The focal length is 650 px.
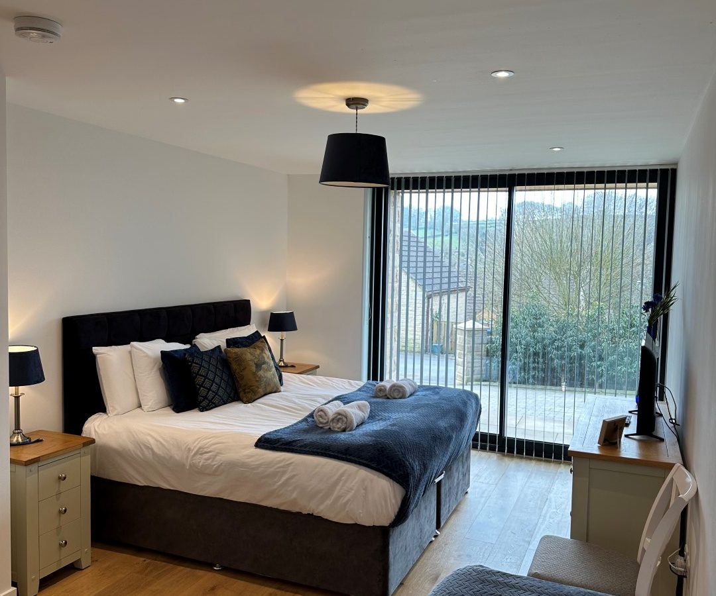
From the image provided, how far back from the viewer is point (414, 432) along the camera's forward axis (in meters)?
3.65

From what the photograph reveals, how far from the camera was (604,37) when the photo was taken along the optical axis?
233 cm

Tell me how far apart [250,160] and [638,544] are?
4.12m

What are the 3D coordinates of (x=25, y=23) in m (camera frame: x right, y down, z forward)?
(-1.15, -0.95, 2.26)

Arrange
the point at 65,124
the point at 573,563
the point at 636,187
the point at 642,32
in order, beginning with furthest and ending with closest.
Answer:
the point at 636,187 > the point at 65,124 > the point at 573,563 > the point at 642,32

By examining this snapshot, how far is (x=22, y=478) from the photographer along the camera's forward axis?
3.21 m

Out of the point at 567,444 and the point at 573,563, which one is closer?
the point at 573,563

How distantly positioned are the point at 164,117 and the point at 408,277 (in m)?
2.91

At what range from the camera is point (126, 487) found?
375cm

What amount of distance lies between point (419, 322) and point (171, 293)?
233 cm

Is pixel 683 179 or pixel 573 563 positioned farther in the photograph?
pixel 683 179

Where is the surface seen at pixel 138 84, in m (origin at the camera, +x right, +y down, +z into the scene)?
(-1.05, -1.02, 3.11)

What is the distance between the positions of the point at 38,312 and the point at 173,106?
1.43m

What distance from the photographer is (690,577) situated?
2572 mm

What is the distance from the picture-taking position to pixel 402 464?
3.26m

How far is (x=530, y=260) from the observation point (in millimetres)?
5648

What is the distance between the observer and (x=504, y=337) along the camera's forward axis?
19.0ft

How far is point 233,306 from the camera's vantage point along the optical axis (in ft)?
18.2

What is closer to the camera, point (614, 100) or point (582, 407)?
point (614, 100)

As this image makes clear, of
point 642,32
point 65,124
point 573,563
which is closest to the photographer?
point 642,32

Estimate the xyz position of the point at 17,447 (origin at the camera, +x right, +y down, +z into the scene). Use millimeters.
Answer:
(-1768, 776, 3393)

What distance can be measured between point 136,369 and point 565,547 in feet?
8.96

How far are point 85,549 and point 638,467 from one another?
114 inches
